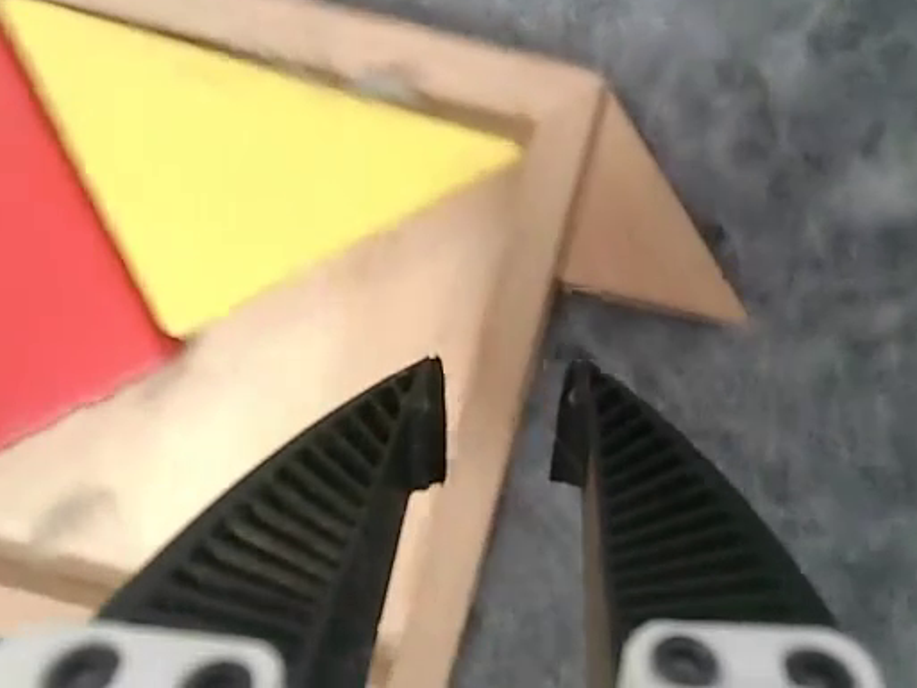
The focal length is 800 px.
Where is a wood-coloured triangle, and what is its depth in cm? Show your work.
Position in the image: (639, 242)
Opposite edges: (560, 276), (679, 202)
Span in pixels = √((679 − 560)² + (276 − 202)²) = 140 px
Actual span ≈ 2.5 cm
Depth = focal length × actual span / span in pixels = 800 × 2.5 / 140 = 14.3 cm
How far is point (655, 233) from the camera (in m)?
0.143
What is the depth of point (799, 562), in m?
0.146
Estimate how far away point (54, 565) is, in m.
0.151
